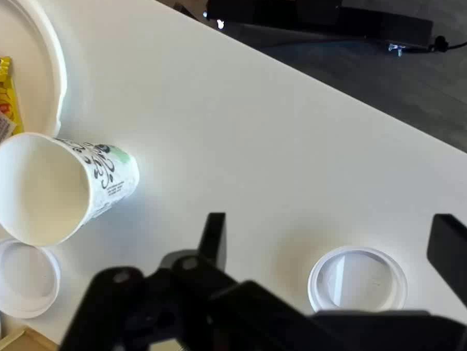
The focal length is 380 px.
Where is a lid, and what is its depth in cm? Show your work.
Location: (357, 279)
Endpoints: (308, 279), (406, 279)
Size in the image = 406 − 308 = 98 px
Real size ≈ 9.6 cm
Depth = focal length × real size / size in the image = 380 × 9.6 / 98 = 37.2 cm
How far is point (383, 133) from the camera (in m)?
0.36
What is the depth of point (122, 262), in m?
0.42
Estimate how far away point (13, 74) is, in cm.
40.1
